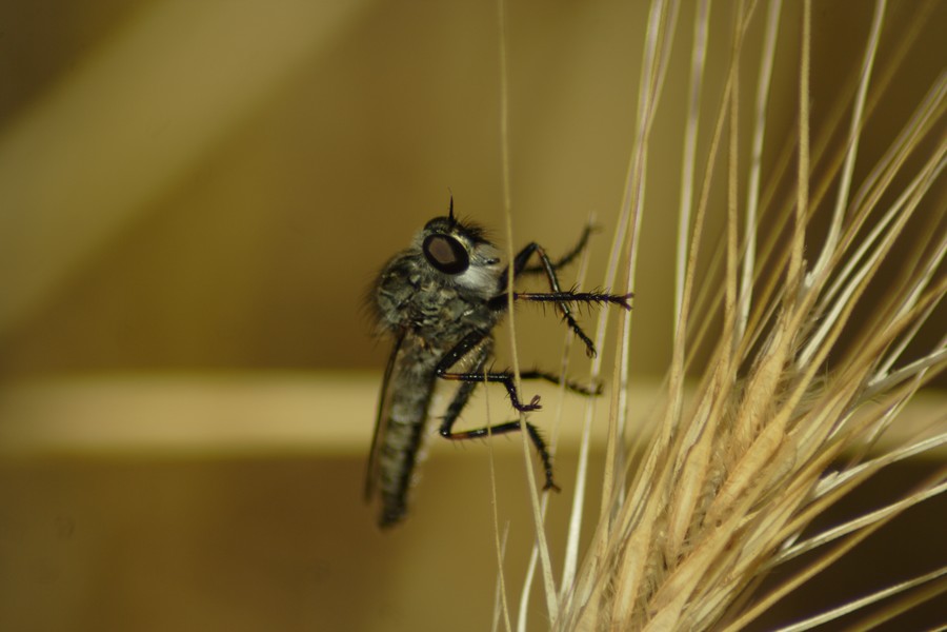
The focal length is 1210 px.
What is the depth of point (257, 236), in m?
0.07
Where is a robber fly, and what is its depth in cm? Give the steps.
Pixel: (454, 342)
Endpoints: (381, 526), (495, 248)
Apparent size = √((495 − 381)² + (526 − 248)²) = 300 px
True size ≈ 1.4 cm
Distance = focal length × true size ÷ apparent size = 1210 × 1.4 ÷ 300 = 5.6 cm
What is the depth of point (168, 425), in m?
0.07
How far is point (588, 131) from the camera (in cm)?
7.6
